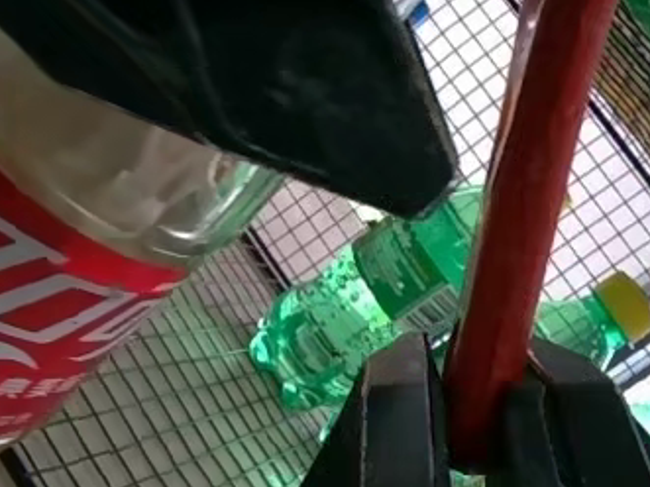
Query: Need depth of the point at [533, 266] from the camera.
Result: 8.1cm
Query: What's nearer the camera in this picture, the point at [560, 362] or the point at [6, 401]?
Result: The point at [560, 362]
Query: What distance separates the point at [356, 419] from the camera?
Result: 7.7cm
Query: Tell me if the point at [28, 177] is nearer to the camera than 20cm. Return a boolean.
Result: True
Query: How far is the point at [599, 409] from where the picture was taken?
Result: 7.5cm
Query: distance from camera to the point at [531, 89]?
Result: 7.7cm
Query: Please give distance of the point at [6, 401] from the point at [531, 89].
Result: 7.9cm
